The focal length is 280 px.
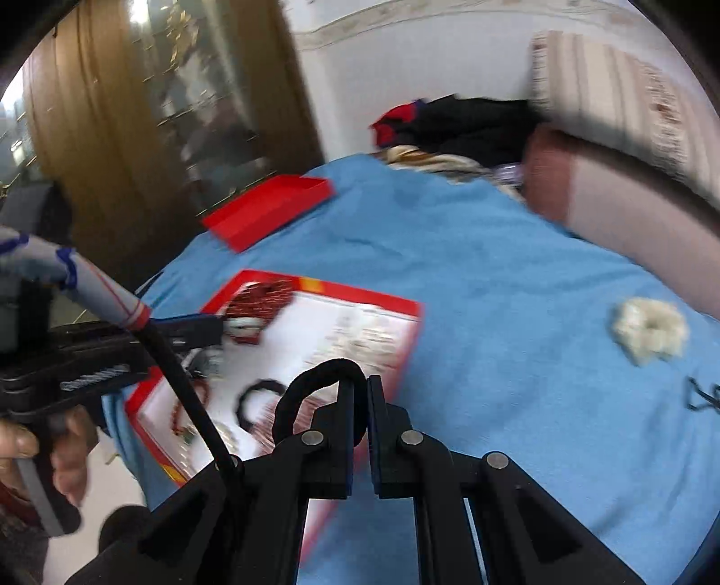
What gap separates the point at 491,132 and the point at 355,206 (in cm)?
36.9

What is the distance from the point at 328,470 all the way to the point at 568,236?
51.6 centimetres

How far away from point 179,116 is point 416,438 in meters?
1.02

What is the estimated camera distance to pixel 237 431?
0.729 ft

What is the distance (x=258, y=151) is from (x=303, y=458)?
3.542 feet

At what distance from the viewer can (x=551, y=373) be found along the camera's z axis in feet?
0.69

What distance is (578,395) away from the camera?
18.6 centimetres

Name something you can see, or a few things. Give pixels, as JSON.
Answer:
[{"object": "black hair tie", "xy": [310, 391]}]

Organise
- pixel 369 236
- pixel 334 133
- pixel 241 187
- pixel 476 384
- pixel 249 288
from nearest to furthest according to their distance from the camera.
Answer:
pixel 476 384 → pixel 249 288 → pixel 369 236 → pixel 241 187 → pixel 334 133

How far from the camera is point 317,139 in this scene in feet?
3.23

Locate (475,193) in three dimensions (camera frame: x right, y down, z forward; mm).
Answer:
(213, -206, 427)

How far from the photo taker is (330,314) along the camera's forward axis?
0.31 metres

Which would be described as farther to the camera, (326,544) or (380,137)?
(380,137)

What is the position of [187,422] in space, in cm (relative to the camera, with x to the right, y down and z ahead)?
(-17.6, 11.8, 23.3)

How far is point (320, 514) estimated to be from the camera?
0.17m

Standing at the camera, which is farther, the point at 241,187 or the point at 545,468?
the point at 241,187

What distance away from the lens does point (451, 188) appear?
1.465 feet

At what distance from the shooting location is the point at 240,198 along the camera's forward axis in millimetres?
612
